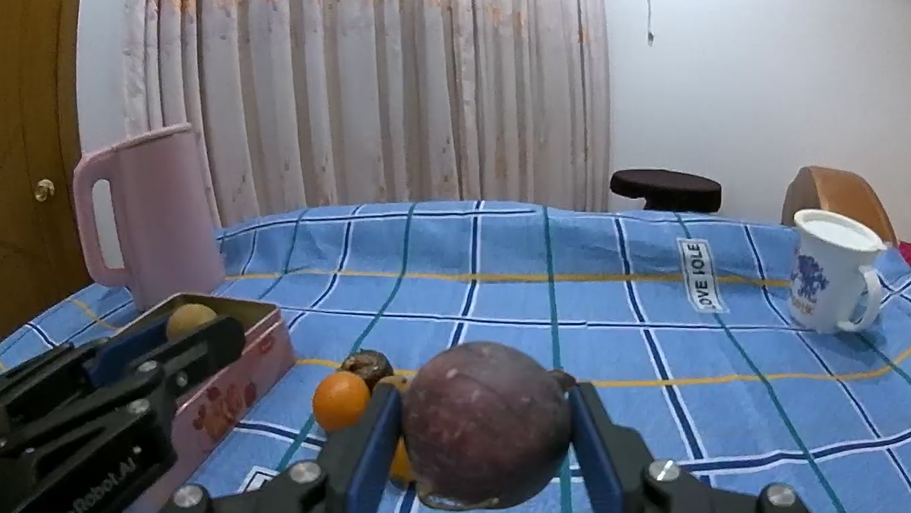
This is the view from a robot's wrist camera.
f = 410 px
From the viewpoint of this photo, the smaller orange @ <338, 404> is 22 centimeters away.
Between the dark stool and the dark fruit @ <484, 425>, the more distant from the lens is the dark stool.
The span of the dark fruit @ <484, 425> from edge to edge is 4 centimeters.
